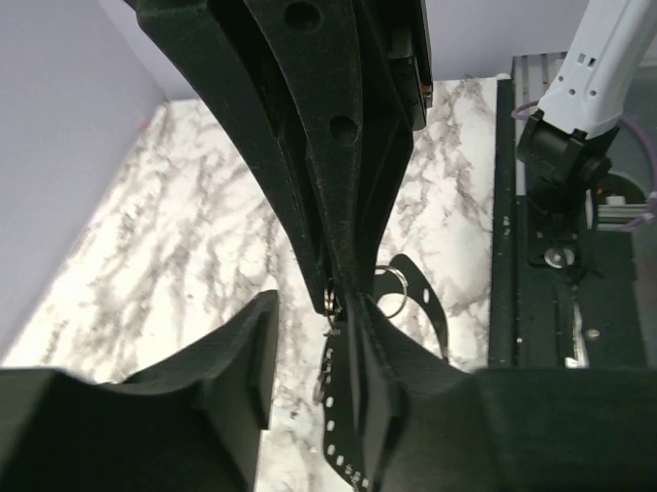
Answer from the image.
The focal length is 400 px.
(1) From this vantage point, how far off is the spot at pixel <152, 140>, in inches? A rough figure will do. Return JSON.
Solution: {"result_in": 33}
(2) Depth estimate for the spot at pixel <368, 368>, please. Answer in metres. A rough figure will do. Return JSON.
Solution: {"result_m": 0.08}
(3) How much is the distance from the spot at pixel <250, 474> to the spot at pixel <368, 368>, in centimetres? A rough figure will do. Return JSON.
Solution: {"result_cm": 4}
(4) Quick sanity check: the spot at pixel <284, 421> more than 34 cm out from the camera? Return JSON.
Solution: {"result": true}
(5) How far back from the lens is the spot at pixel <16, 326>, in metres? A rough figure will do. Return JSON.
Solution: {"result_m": 0.65}
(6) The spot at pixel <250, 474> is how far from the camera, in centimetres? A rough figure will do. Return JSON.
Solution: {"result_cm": 9}
